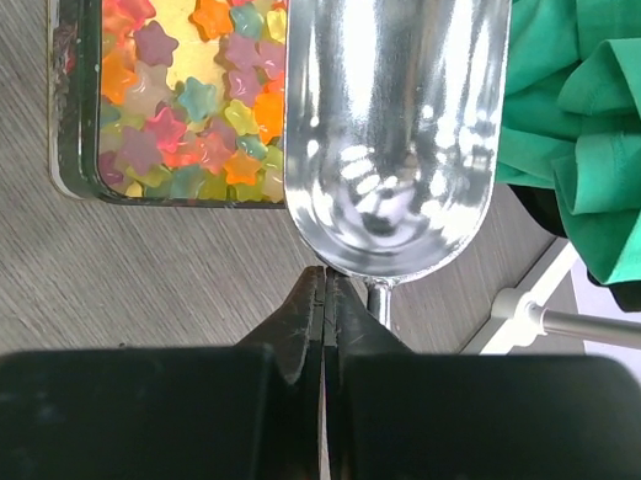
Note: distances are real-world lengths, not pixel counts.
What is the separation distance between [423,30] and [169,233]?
169mm

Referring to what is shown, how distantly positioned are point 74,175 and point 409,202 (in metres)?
0.127

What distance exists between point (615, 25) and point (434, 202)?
0.223m

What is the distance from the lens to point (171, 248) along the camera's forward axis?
0.248 metres

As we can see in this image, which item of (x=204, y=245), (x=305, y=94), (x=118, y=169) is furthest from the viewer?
(x=204, y=245)

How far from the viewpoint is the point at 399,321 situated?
382mm

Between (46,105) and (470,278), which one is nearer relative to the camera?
(46,105)

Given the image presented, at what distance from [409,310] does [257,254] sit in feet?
0.522

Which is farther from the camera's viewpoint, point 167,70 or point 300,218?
point 167,70

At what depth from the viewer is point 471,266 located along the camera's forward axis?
1.489ft

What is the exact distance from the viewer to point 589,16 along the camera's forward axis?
27.1 centimetres

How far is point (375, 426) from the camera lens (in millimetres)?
33

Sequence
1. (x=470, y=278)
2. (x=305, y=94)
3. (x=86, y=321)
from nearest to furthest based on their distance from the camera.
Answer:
(x=305, y=94) < (x=86, y=321) < (x=470, y=278)

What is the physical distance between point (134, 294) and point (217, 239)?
5.2 centimetres

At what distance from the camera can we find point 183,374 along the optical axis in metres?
0.035

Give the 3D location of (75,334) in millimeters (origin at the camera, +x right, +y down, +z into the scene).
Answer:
(-110, 42, 219)

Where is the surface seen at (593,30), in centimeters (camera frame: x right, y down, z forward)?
(16.2, -12.4, 27.4)

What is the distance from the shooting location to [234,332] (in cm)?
27.7

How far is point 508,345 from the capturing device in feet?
1.535

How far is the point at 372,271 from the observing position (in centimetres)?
13.4

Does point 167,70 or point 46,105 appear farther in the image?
point 167,70

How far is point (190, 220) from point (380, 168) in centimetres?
14.8

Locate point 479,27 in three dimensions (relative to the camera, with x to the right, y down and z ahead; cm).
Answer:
(4.1, -5.4, 12.0)
